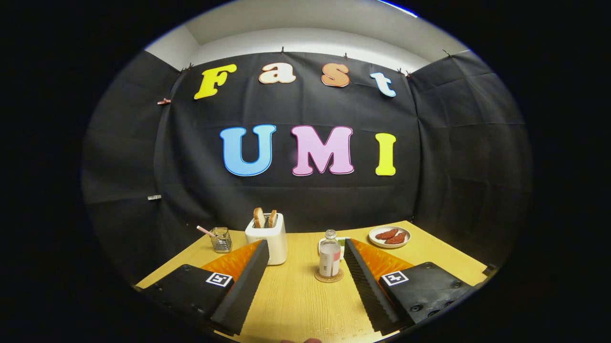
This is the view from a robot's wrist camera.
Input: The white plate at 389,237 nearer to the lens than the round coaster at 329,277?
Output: No.
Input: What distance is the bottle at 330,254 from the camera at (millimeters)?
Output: Roughly 362mm.
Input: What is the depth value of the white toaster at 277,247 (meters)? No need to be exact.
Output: The white toaster at 277,247 sits about 0.43m away.
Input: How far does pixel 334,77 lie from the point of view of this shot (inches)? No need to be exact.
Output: 33in from the camera.
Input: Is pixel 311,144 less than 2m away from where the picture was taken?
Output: Yes.
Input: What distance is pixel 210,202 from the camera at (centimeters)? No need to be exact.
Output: Around 72cm.
